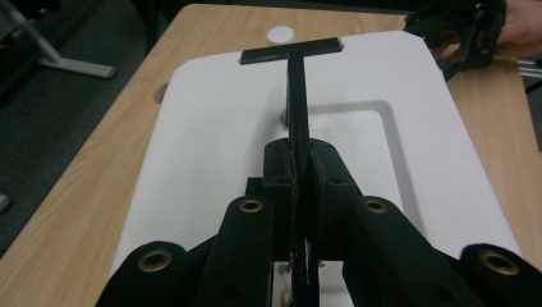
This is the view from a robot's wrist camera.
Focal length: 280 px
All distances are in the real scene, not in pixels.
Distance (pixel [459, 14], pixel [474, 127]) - 14.0 cm
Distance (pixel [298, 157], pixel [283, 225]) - 2.8 cm
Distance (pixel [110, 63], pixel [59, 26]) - 65.0 cm
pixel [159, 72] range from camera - 48.8 cm
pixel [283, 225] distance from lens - 8.0 cm
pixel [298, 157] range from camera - 10.0 cm
